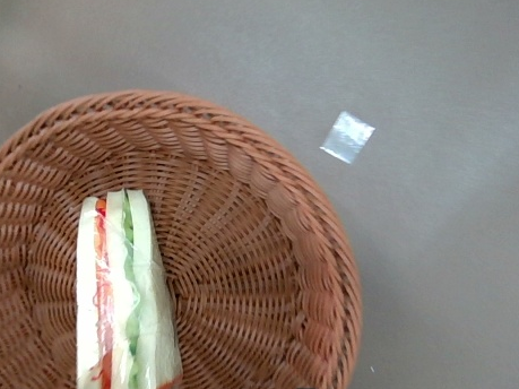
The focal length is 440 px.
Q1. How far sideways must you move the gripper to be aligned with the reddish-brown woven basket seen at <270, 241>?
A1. Right 68 millimetres.

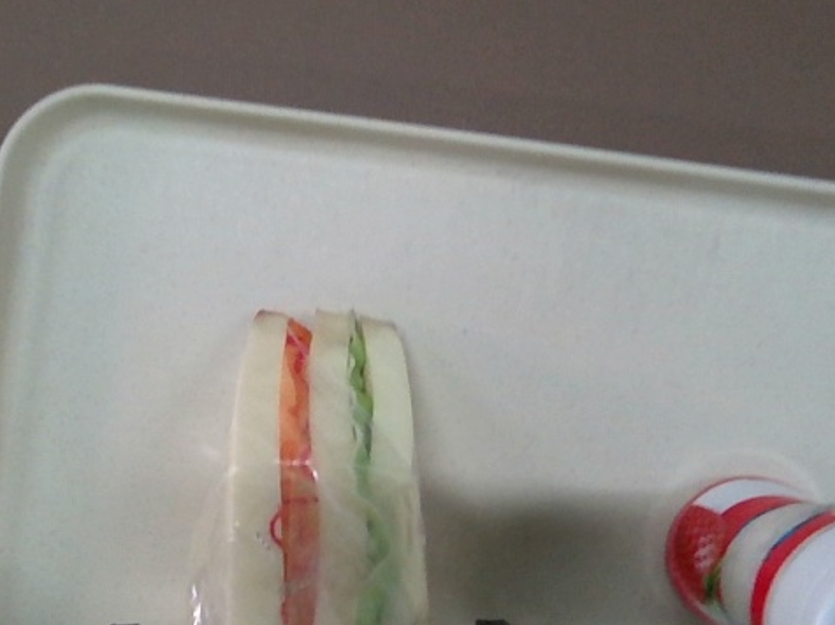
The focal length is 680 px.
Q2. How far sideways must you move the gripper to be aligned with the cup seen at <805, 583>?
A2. Right 110 millimetres.

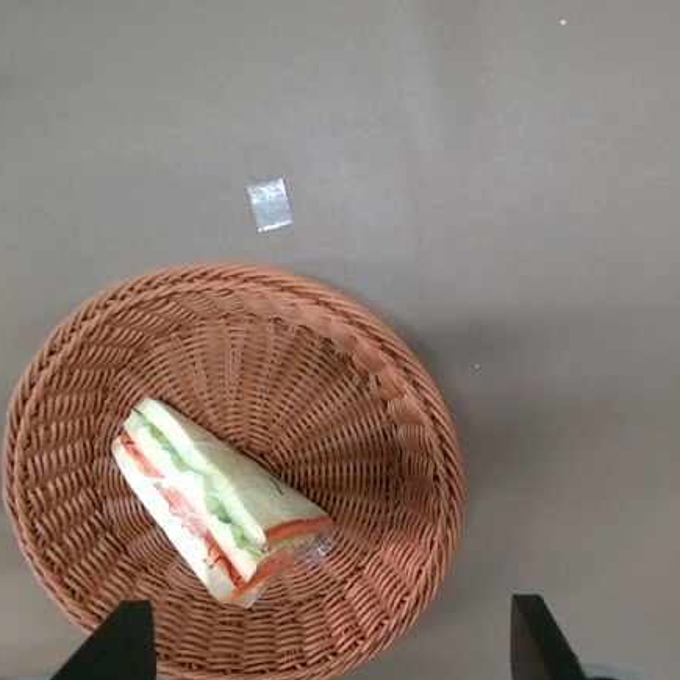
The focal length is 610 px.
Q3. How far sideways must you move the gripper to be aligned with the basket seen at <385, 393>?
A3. Right 21 millimetres.

